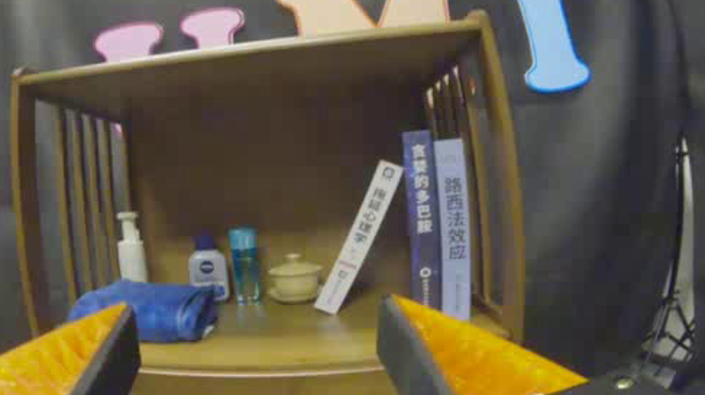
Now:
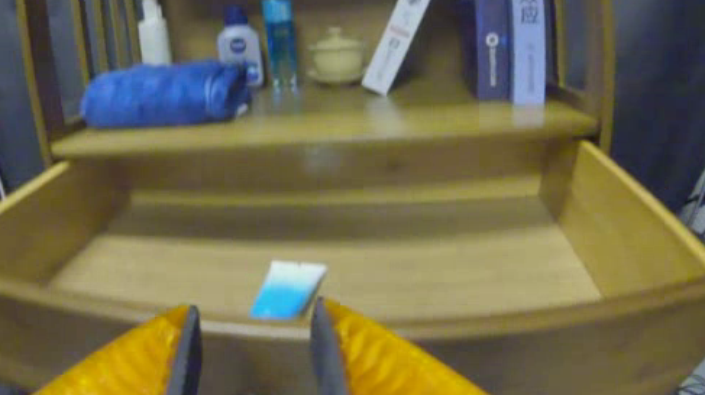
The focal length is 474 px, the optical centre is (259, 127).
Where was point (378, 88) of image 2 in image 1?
[329, 310]
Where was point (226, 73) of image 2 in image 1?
[196, 300]
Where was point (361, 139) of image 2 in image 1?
[307, 369]
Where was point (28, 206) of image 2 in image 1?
out of view
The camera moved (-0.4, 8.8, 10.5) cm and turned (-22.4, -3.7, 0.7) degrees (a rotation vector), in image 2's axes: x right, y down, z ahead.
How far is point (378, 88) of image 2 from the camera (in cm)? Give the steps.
In image 1: (329, 310)
Lens distortion: too large to triangulate
Estimated depth: about 55.7 cm
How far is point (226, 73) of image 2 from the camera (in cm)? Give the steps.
In image 1: (196, 300)
Lens distortion: too large to triangulate
Estimated depth: about 51.4 cm
